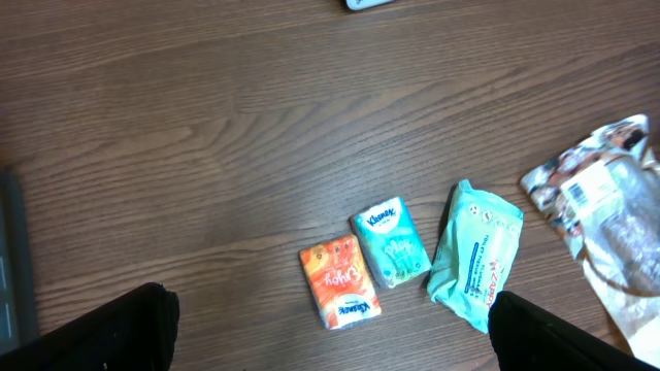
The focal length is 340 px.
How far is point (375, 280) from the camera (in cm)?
32.4
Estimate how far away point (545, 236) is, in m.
0.347
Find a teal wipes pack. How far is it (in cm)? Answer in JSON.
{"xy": [477, 246], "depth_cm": 31.5}
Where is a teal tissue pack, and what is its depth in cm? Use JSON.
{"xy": [384, 226], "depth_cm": 30.3}
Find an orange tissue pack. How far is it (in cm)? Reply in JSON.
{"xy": [333, 261], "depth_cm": 29.3}
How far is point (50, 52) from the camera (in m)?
0.329
